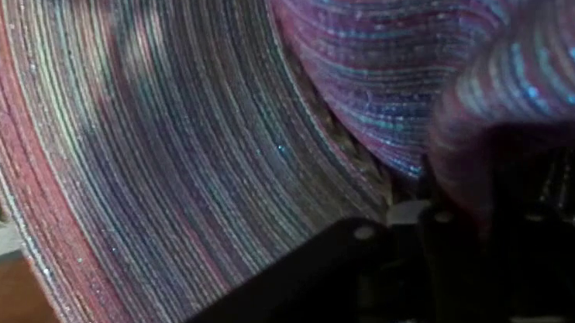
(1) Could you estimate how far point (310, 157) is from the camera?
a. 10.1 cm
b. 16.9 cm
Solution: b
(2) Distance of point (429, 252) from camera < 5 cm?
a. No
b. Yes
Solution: a
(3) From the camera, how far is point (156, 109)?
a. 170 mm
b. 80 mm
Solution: a
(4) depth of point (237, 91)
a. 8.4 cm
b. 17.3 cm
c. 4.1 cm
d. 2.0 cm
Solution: b
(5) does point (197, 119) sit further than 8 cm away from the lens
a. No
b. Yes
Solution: b
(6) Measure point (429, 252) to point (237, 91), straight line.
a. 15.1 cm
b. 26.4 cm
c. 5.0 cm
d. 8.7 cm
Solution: d
